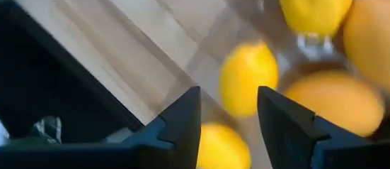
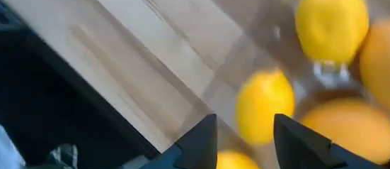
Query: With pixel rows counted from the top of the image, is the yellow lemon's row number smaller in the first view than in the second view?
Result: yes
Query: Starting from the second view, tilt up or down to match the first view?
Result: down
